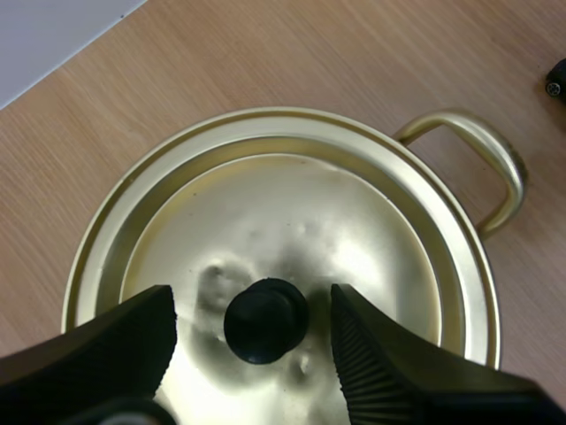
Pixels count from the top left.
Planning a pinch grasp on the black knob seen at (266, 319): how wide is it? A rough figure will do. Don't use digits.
Thirty-two millimetres.
